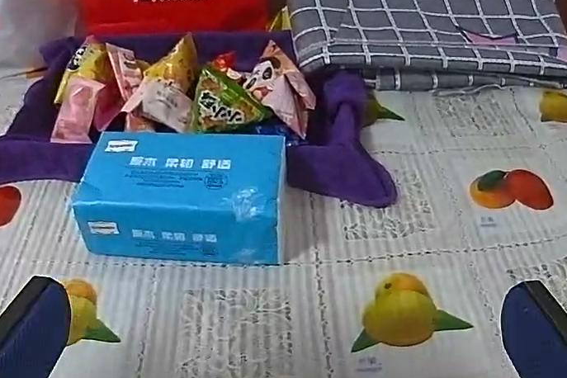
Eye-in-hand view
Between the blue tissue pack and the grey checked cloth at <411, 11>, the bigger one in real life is the grey checked cloth.
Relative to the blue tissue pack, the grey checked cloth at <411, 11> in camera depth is farther.
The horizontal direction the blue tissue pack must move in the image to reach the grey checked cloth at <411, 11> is right.
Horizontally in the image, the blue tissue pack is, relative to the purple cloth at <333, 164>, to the left.
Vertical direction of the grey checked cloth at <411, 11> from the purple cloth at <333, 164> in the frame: up
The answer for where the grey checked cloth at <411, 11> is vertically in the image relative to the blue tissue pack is up.
